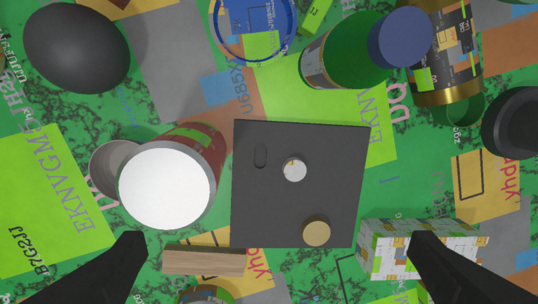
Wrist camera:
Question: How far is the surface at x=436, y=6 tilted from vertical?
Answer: 62 degrees.

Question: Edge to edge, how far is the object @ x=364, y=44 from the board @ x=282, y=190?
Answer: 3.8 cm.

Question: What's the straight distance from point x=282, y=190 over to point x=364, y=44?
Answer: 18.7 cm.

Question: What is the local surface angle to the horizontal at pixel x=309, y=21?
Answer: 0 degrees.

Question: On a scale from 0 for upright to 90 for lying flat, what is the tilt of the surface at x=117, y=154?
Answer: 90 degrees.

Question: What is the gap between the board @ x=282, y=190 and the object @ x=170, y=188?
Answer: 0.7 cm.

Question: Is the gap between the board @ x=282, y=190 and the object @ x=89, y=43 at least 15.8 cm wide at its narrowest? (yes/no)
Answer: No.

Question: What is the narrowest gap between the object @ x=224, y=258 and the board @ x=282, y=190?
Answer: 0.6 cm.

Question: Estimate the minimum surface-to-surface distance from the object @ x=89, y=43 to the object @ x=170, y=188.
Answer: 6.0 cm.

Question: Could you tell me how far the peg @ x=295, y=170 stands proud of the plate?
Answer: 1.2 cm.

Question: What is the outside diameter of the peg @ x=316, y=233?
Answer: 3.4 cm.

